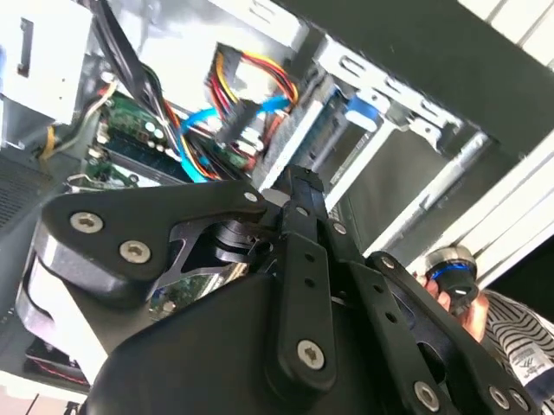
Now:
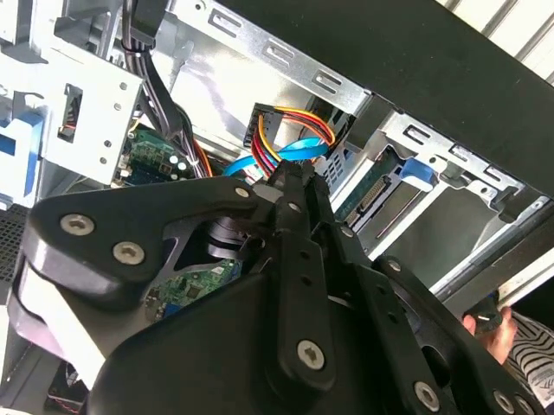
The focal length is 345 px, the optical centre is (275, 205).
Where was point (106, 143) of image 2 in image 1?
[63, 80]
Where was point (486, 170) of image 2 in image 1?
[423, 104]
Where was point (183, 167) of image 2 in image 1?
[160, 135]
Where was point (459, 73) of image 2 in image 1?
out of view
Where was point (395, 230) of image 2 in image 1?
[347, 175]
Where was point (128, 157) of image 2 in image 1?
[106, 125]
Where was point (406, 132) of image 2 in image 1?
[342, 64]
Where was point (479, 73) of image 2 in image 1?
out of view
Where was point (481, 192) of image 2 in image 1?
[425, 132]
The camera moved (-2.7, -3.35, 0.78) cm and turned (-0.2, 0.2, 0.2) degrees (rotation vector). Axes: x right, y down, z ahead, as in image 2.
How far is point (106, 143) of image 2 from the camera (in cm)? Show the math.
Match in image 1: (63, 80)
Lens distortion: small
Corrected for the turn = (63, 80) rotated by (0.2, -0.2, -0.2) degrees = (61, 79)
Parallax in y = 79 - 143 = -64 px
Pixels from centre = 79 - 205 = -126 px
Depth = (focal length * move down - pixels from centre * move ahead) / parallax = (345 * (-3.35) - (-126) * 0.78) / (-64) = (-1155.75 - (-98.28)) / (-64) = -1057.47 / (-64) = 16.5 cm
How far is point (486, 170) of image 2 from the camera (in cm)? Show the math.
Match in image 1: (423, 104)
Lens distortion: small
Corrected for the turn = (423, 104) rotated by (0.2, -0.2, -0.2) degrees = (421, 102)
Parallax in y = 102 - 170 = -68 px
Pixels from centre = 102 - 205 = -103 px
Depth = (focal length * move down - pixels from centre * move ahead) / parallax = (345 * (-3.35) - (-103) * 0.78) / (-68) = (-1155.75 - (-80.34)) / (-68) = -1075.41 / (-68) = 15.8 cm
